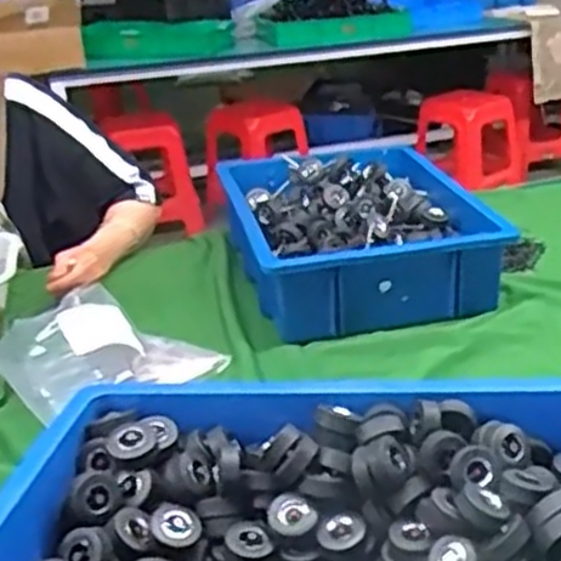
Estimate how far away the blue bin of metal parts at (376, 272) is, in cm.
117.4
